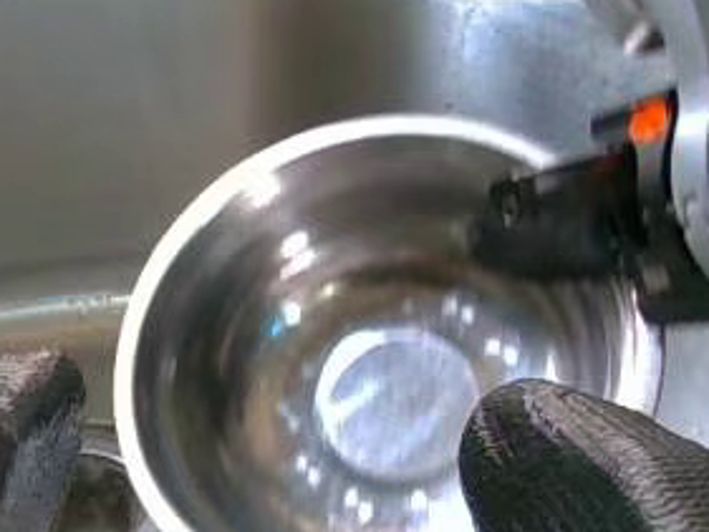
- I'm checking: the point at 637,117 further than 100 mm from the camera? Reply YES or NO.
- YES
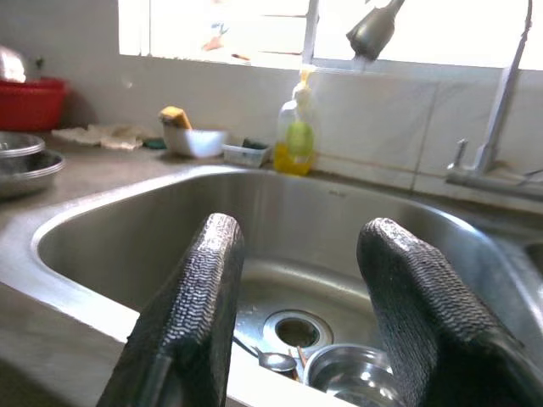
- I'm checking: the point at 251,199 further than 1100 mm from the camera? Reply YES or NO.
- NO
